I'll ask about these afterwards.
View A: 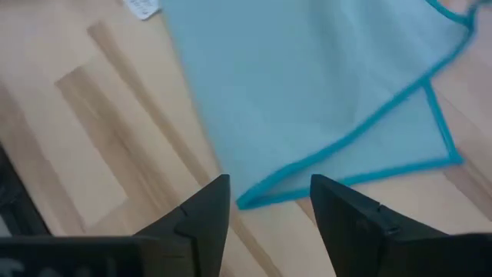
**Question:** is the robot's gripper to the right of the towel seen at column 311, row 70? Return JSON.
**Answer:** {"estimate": false}

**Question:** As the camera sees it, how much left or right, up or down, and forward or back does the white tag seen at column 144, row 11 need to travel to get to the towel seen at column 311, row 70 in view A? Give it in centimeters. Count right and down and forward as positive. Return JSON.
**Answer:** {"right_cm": 13.4, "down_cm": 5.3, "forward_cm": -1.5}

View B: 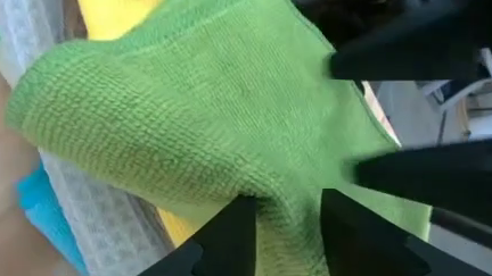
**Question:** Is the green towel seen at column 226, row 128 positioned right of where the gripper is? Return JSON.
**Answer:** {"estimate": false}

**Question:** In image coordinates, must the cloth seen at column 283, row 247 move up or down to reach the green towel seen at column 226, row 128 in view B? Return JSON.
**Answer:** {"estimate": "up"}

